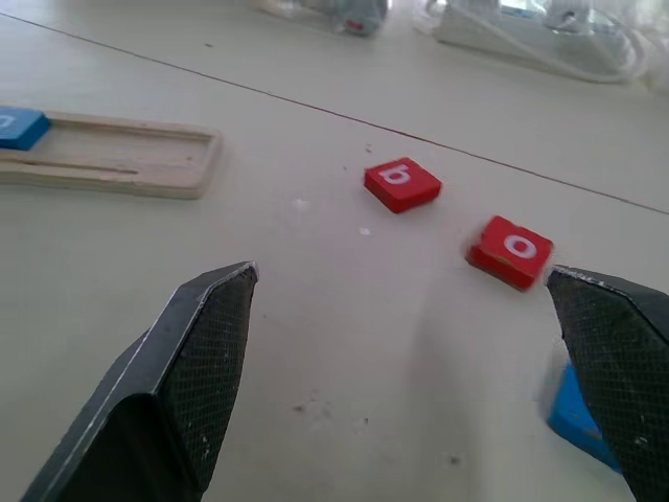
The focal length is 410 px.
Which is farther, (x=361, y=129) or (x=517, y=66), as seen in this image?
(x=517, y=66)

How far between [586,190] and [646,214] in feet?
0.104

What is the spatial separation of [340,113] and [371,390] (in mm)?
184

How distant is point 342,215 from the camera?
0.193 m

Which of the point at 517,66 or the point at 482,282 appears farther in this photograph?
the point at 517,66

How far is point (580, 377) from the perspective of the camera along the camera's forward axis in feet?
0.277

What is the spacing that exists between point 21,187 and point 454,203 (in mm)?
204

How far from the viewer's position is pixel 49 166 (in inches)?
7.56

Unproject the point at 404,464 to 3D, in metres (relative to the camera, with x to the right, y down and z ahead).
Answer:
(0.022, 0.063, 0.117)

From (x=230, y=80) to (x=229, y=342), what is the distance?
0.794ft

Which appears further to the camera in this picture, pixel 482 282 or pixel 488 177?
pixel 488 177

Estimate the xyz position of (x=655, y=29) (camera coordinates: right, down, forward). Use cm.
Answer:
(28.0, -18.7, 34.5)

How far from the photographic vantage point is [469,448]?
0.122 meters

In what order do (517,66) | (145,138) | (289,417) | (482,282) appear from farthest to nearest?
(517,66) → (145,138) → (482,282) → (289,417)

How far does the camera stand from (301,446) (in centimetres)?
11.6

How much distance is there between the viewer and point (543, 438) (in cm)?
12.6

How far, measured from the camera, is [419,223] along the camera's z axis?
0.639 ft

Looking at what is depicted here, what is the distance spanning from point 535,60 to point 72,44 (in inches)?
15.32

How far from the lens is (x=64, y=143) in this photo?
0.677 feet

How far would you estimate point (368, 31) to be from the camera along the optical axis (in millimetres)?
378

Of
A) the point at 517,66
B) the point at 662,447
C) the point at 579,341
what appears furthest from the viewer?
the point at 517,66

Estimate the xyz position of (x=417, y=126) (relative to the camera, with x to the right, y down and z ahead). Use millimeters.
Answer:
(57, -78, 260)

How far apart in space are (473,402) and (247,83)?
0.240m
